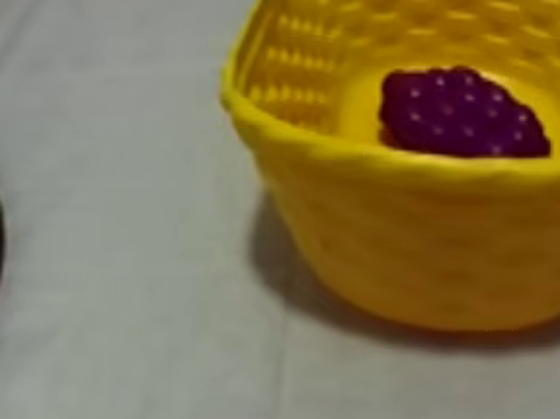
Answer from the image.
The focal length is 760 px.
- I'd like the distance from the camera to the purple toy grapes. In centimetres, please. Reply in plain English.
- The range from the camera to the purple toy grapes is 33.6 centimetres.
